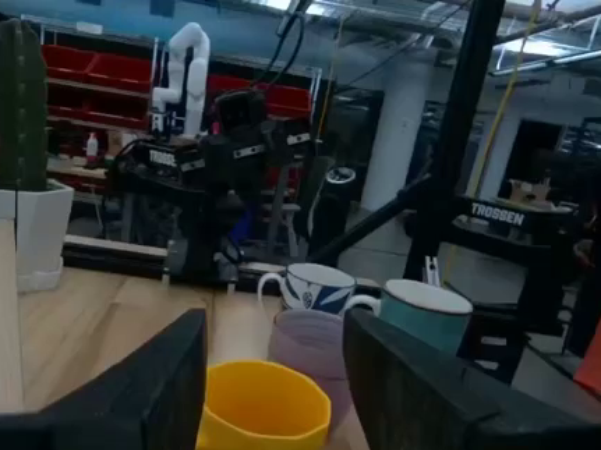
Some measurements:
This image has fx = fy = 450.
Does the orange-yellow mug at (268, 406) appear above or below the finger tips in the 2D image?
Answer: Below
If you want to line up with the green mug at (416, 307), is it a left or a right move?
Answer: Right
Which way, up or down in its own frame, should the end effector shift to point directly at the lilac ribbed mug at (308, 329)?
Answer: Down
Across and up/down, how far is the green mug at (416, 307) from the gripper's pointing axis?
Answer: Right 6.5 inches and down 5.9 inches
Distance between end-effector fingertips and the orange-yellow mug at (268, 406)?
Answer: 9.0 inches
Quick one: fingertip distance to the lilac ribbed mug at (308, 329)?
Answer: 12.3 inches
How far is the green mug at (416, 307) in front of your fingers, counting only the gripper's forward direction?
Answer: 12.4 inches
